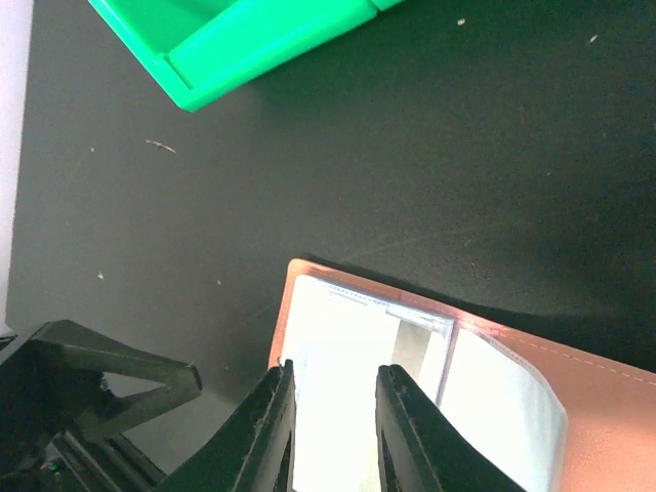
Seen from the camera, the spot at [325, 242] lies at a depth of 19.0 cm.
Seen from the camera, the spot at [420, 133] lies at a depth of 16.2 cm.
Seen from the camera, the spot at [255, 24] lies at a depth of 16.5 cm.
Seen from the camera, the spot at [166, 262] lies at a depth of 27.3 cm.
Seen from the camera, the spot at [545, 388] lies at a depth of 12.5 cm.
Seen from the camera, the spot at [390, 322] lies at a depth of 15.4 cm.
